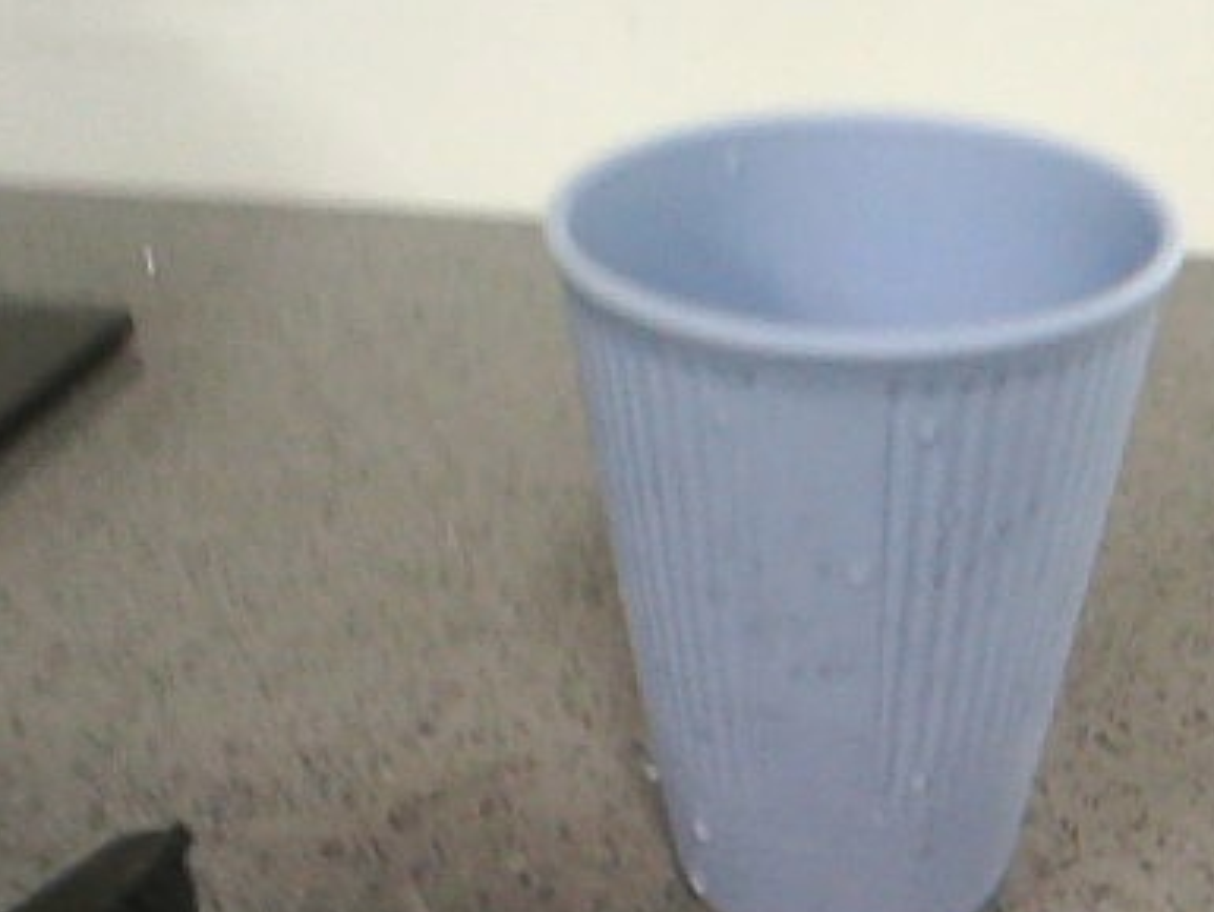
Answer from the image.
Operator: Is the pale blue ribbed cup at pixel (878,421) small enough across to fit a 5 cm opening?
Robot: no
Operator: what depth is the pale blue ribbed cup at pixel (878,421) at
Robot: 17.2 cm
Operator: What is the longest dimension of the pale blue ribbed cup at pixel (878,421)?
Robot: 11.9 cm
